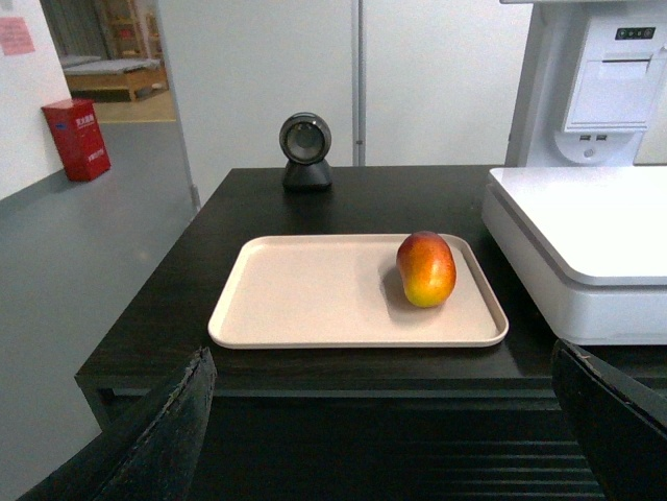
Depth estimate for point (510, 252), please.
approx. 49.6 centimeters
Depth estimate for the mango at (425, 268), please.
approx. 43.6 centimeters
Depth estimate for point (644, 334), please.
approx. 36.9 centimeters
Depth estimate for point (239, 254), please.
approx. 57.9 centimeters
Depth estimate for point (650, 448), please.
approx. 7.2 centimeters
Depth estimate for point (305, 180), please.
approx. 75.5 centimeters
